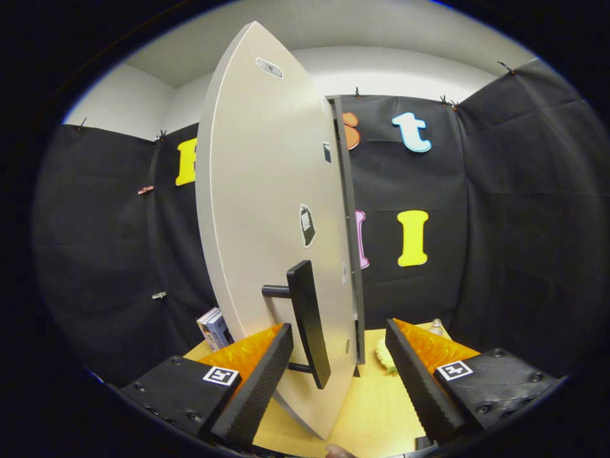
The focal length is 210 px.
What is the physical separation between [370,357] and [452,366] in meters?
0.72

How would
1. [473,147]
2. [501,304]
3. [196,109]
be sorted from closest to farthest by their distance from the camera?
1. [501,304]
2. [473,147]
3. [196,109]

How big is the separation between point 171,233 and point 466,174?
1546 mm

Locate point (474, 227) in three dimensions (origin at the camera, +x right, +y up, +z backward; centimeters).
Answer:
(80.4, 1.9, -75.4)

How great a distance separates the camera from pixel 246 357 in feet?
0.30

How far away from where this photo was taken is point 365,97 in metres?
0.83

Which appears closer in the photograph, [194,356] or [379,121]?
[194,356]

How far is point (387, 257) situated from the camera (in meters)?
0.89

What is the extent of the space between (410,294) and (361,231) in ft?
1.47

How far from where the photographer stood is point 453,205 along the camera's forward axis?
80.5 cm

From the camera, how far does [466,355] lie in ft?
0.20

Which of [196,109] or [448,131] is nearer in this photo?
[448,131]

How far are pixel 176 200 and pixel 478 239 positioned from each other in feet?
5.02

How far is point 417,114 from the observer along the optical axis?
2.592ft

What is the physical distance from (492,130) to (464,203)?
1.516ft

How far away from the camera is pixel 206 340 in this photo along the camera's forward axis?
789 millimetres

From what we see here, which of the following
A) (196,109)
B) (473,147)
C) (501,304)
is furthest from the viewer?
(196,109)

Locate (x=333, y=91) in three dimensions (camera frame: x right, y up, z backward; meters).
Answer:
(0.115, 0.831, -0.864)

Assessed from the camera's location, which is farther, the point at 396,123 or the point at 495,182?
the point at 396,123

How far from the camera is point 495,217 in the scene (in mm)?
627

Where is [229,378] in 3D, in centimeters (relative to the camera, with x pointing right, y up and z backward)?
(-3.7, -7.3, -6.3)

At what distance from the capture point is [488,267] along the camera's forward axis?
0.67 metres

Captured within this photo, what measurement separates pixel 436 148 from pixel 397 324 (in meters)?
1.02
